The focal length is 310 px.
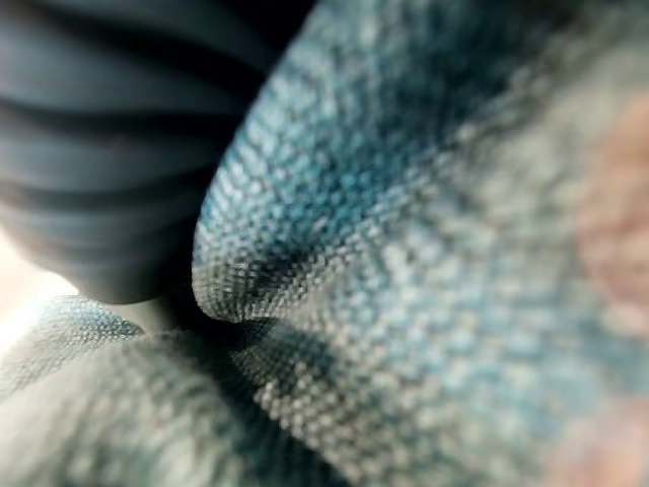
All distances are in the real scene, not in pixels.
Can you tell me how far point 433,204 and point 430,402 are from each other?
2.6cm

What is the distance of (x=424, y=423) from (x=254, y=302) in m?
0.04

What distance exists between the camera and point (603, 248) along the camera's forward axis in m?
0.03

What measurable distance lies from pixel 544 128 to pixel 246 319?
62 mm

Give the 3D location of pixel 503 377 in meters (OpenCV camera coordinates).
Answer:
(0.020, 0.013, 0.033)

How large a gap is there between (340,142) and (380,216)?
0.01 meters

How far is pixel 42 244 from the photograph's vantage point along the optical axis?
0.06 metres

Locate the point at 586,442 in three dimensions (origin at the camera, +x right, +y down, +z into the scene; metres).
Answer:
(0.024, 0.017, 0.027)

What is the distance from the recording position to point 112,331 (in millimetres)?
82

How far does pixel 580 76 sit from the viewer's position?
0.102ft

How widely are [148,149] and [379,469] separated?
0.06 metres

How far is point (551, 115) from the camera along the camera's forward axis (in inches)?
1.34

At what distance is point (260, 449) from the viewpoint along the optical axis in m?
0.04

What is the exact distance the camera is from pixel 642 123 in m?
0.03

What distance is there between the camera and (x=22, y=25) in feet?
0.11

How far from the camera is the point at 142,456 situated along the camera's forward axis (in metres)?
0.04

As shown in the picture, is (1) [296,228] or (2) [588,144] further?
(1) [296,228]

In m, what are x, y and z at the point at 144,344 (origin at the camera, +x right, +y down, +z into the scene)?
(-0.033, 0.017, 0.057)

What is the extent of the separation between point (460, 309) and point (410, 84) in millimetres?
29

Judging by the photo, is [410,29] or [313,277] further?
[313,277]
